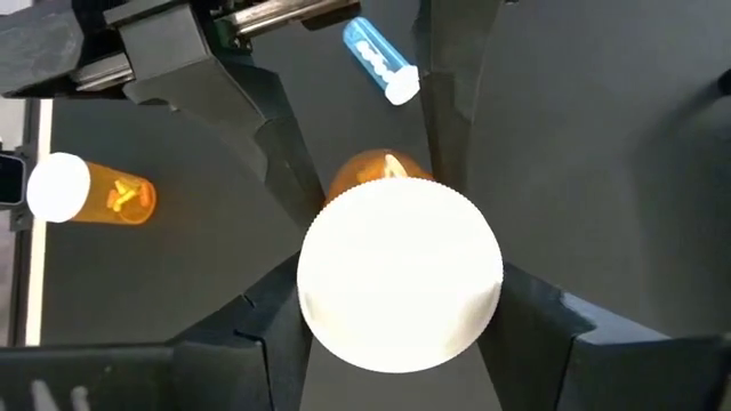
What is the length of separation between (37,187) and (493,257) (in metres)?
0.29

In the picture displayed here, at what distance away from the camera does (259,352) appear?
0.190ft

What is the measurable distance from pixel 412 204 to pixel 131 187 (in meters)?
0.27

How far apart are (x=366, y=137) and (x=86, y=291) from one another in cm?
26.1

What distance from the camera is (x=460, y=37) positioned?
9.1 cm

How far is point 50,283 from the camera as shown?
0.31 metres

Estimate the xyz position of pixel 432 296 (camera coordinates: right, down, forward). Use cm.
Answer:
(1.4, 2.0, 7.6)

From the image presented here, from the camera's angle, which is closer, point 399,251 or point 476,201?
point 399,251

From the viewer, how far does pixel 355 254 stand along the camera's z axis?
7.5 cm

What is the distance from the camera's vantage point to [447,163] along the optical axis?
0.11 meters

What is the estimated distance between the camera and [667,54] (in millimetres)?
210

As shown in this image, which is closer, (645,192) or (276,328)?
(276,328)

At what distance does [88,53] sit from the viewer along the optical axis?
0.09 m

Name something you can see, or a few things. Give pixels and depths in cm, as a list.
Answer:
- blue bottle [380, 57]: 23.9 cm

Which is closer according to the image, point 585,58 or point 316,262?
point 316,262

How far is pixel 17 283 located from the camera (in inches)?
12.60

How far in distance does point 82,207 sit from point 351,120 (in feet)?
0.60

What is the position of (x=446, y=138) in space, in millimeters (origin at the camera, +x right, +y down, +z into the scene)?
(24, -18, 107)
